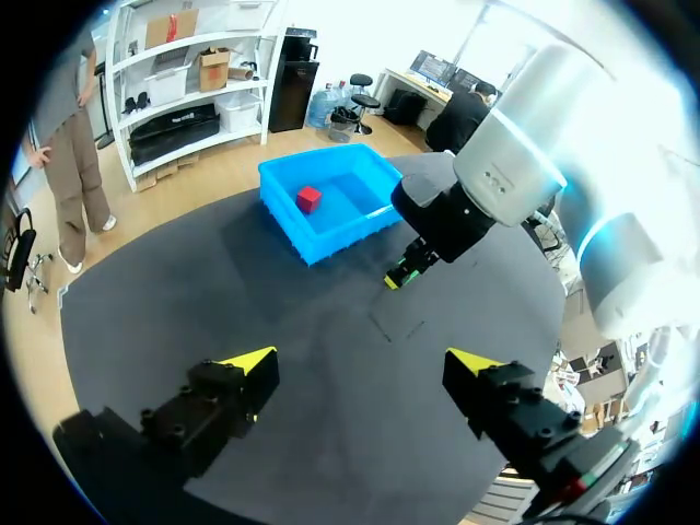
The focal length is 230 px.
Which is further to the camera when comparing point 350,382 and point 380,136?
point 380,136

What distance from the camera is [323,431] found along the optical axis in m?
0.21

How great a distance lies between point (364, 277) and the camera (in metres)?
0.34

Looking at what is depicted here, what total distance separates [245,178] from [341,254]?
130.7cm

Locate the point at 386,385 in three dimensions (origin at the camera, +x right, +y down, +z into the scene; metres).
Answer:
(0.034, 0.151, 0.266)

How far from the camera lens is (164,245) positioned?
0.834 ft

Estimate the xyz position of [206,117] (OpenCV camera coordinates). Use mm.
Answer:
(-1082, -1053, 1082)

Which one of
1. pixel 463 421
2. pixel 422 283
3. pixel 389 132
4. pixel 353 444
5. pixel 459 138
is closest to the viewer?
pixel 353 444

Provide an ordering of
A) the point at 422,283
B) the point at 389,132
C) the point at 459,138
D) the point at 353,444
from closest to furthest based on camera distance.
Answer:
the point at 353,444 → the point at 422,283 → the point at 459,138 → the point at 389,132

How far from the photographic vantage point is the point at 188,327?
22.0 cm

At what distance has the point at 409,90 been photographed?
2214 millimetres

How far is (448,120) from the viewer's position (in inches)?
58.69

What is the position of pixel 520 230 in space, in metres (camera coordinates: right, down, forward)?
(0.541, -0.127, 0.638)

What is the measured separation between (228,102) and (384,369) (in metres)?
1.88

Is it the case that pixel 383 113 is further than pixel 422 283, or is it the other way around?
pixel 383 113

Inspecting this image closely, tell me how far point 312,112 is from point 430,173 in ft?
5.82

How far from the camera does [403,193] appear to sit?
9.66 inches

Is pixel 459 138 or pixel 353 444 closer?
pixel 353 444

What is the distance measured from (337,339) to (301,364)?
0.06 metres

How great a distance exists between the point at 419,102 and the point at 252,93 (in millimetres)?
1991

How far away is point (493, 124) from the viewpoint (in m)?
0.14

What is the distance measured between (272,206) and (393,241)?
209 millimetres

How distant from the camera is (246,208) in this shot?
33.7 centimetres
